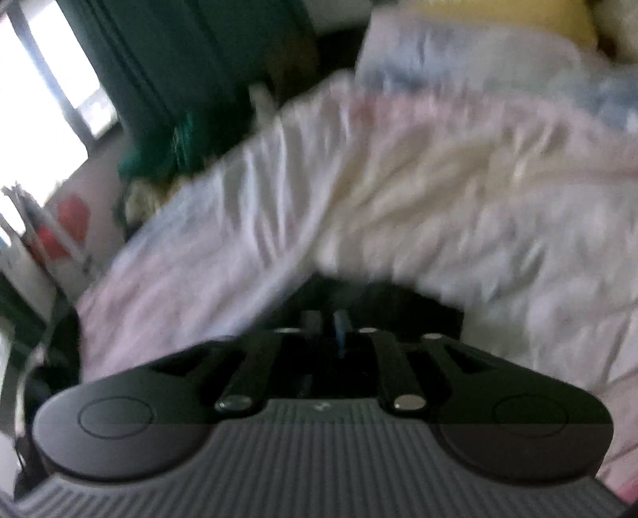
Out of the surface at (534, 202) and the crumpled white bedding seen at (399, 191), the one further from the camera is the crumpled white bedding seen at (399, 191).
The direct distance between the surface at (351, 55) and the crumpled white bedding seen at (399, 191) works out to 48 in.
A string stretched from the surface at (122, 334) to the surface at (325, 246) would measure 15 in.
